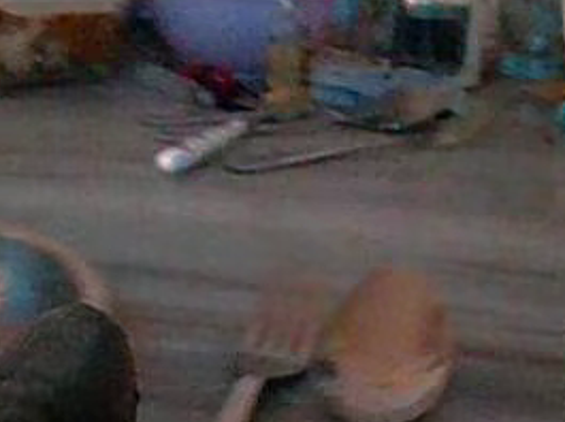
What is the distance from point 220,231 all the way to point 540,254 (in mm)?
137

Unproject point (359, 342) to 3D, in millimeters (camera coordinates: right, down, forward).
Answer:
(25, 43, 279)

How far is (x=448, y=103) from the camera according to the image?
0.58 meters

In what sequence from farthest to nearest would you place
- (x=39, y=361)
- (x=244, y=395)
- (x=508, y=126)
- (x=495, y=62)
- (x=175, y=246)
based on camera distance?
1. (x=495, y=62)
2. (x=508, y=126)
3. (x=175, y=246)
4. (x=244, y=395)
5. (x=39, y=361)

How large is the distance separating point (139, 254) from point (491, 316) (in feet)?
0.45

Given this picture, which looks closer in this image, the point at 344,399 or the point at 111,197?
the point at 344,399

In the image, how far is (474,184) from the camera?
0.45m

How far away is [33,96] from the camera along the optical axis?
575 millimetres

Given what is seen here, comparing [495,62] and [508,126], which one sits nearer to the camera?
[508,126]

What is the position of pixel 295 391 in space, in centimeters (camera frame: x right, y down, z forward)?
(0.4, 5.4, 25.7)

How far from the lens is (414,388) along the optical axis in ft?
0.83

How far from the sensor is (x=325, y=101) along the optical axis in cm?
57.7

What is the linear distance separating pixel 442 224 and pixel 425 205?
26 mm

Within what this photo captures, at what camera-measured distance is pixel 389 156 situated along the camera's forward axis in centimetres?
48.9

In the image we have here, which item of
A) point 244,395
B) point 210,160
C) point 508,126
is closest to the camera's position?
point 244,395

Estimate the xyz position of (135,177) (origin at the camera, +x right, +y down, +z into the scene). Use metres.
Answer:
(-0.073, -0.016, 0.435)

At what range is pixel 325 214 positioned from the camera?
1.320ft

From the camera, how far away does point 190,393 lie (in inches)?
9.93

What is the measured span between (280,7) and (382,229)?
0.28 meters

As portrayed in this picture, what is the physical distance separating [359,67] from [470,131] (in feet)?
0.35

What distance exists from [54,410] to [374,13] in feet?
2.34

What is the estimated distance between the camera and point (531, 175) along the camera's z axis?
0.47 meters

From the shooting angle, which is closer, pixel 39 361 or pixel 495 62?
pixel 39 361
